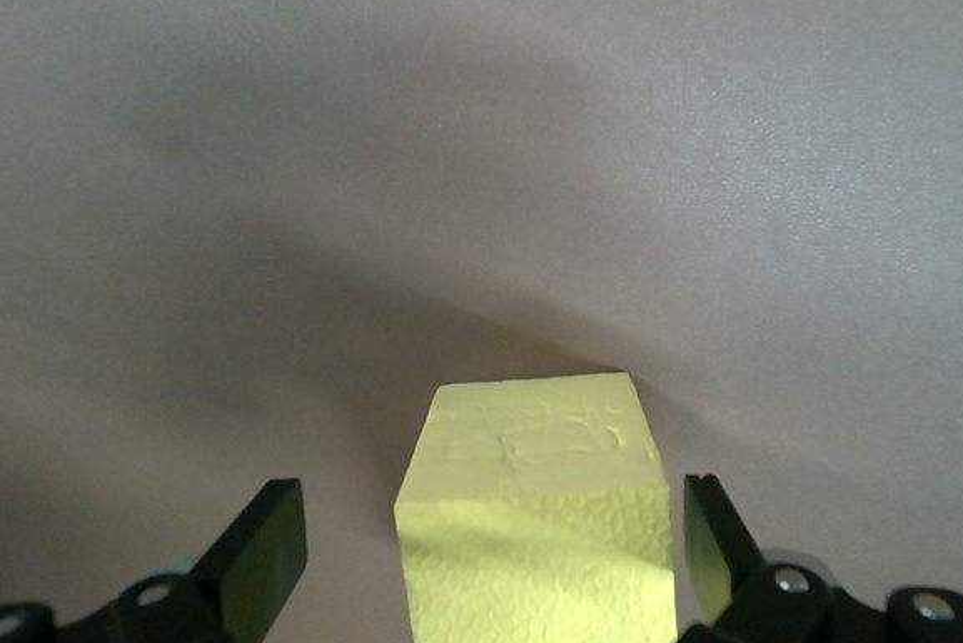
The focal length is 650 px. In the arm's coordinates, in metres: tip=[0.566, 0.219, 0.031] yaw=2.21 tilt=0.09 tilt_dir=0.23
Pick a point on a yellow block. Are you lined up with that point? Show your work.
Yellow block: pixel (531, 510)
Going straight down, the gripper lands at: (495, 485)
Offset right in the picture ≈ 0.011 m
Offset up in the picture ≈ 0.009 m (as if seen from straight overhead; perspective puts the point's pixel below the landing spot)
Picture right, in the arm's axes = (cos(yaw), sin(yaw)) = (cos(2.21), sin(2.21)) = (-0.597, 0.803)
Picture up, in the arm's axes = (-sin(yaw), cos(yaw)) = (-0.803, -0.597)
Move = offset right × picture right + offset up × picture up = 0.011 × (-0.597, 0.803) + 0.009 × (-0.803, -0.597) = (-0.014, 0.003) m
New position = tip + move = (0.566, 0.219) + (-0.014, 0.003) = (0.552, 0.222) m
Length of the move = √((-0.014)² + 0.003²) = 0.014 m
Lined up (within 0.02 m)? 0.014 < 0.02, so yes
